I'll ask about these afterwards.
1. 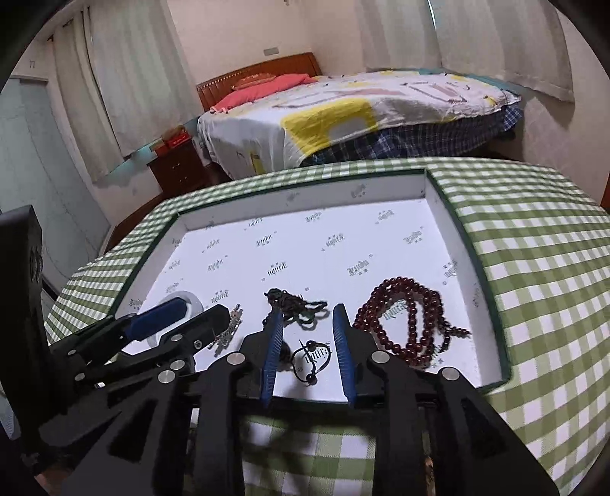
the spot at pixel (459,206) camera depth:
8 inches
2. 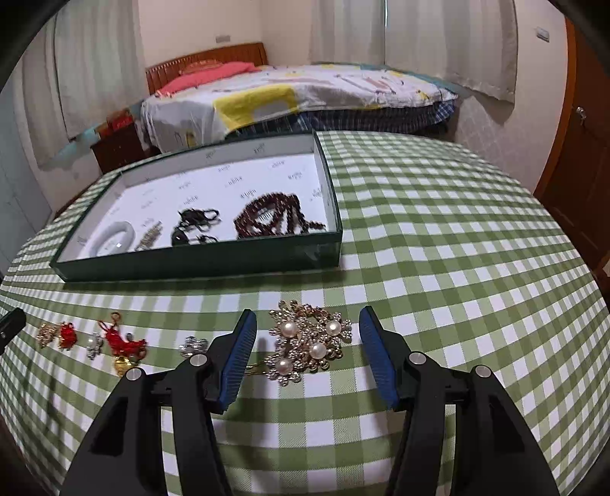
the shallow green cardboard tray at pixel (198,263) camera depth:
6 inches
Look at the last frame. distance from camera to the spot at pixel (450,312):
5 inches
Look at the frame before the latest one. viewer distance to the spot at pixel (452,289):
6 inches
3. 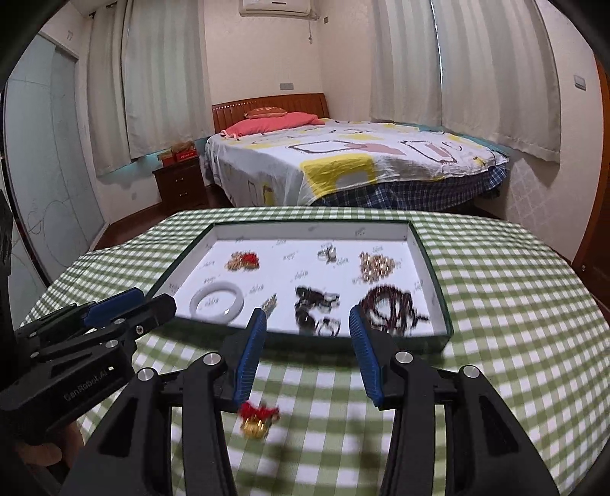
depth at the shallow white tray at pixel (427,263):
10 inches
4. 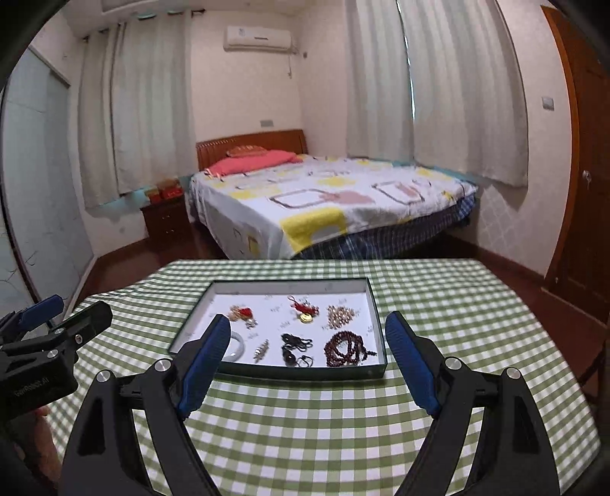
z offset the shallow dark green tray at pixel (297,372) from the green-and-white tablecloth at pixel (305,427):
2 inches
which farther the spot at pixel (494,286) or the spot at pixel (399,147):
the spot at pixel (399,147)
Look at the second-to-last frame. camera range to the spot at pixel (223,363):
3 inches
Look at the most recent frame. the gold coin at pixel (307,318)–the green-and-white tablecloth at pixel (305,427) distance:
8 inches
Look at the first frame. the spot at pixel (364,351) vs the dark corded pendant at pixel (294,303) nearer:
the spot at pixel (364,351)
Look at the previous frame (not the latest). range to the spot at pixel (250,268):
13 inches
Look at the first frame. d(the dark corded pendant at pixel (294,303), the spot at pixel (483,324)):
5 inches
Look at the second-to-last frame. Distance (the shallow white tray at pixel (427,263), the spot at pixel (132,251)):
22 inches
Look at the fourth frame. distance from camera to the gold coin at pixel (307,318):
16 inches
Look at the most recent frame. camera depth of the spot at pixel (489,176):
45 inches
